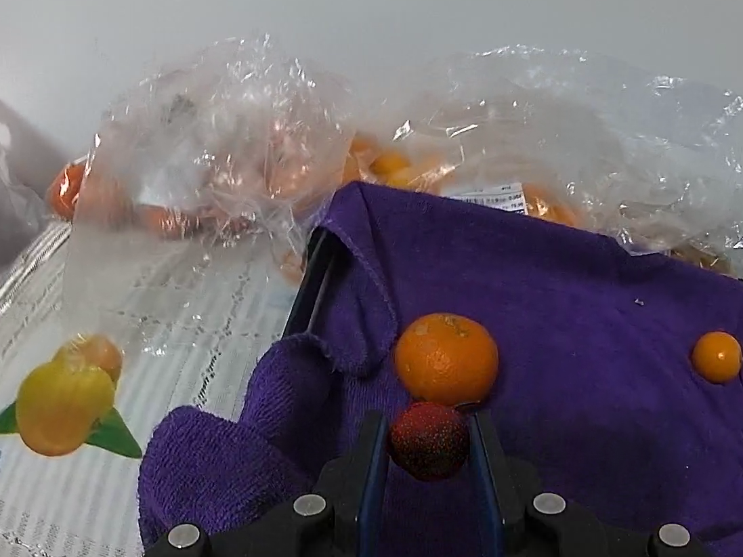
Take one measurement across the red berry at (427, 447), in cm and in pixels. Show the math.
Real span ≈ 2.3 cm
Edge pixels: (425, 481), (431, 403)
Span in pixels = sqrt((431 - 425)^2 + (481 - 403)^2) = 78 px
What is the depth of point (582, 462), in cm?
16.0
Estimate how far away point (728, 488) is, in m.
0.16
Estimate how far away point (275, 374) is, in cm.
12.3
